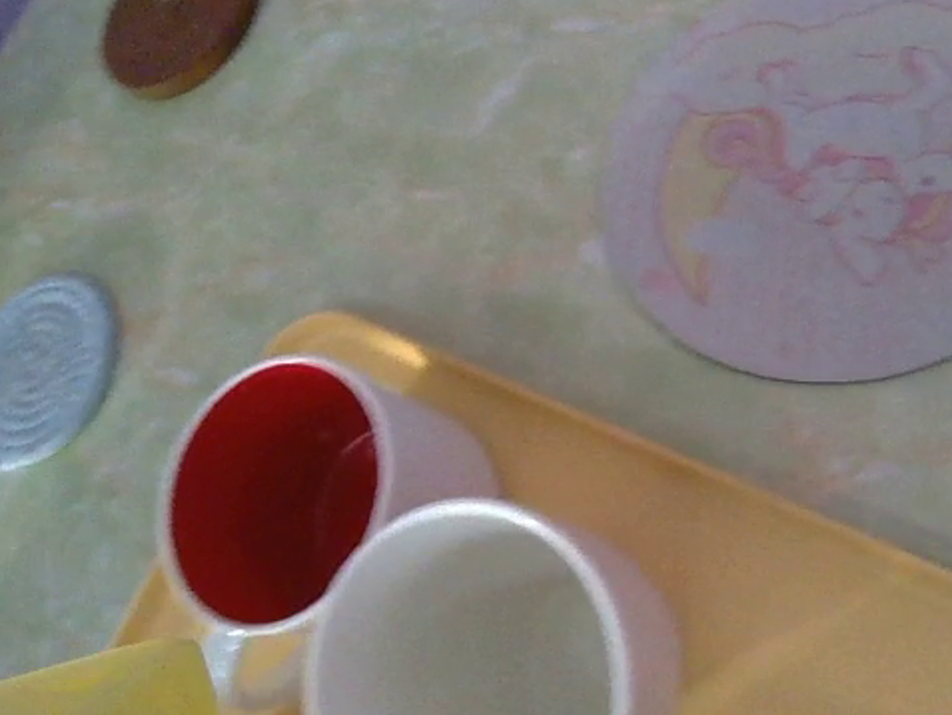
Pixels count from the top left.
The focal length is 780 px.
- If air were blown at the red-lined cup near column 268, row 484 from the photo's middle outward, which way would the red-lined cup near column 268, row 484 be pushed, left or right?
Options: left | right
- left
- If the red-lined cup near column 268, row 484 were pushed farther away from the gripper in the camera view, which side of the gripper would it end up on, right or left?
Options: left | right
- left
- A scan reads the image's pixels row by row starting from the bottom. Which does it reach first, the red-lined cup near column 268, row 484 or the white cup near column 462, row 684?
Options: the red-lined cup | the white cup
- the white cup
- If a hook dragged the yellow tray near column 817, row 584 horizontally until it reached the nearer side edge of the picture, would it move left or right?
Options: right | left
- right
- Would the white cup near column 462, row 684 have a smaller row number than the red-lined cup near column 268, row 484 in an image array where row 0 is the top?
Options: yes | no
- no
